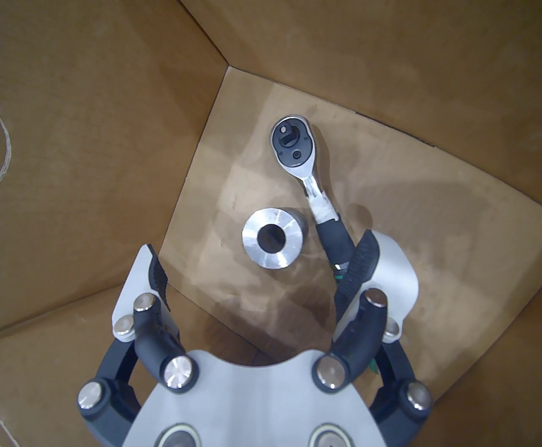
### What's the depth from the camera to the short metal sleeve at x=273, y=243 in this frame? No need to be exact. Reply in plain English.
I'd say 14 centimetres.

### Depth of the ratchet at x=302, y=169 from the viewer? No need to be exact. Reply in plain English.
The depth is 14 centimetres.

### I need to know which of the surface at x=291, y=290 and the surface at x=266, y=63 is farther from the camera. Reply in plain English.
The surface at x=291, y=290 sits farther back.

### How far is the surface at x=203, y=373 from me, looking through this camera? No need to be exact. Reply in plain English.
That's 6 centimetres.

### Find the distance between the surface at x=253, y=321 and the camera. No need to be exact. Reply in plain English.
Roughly 19 centimetres.

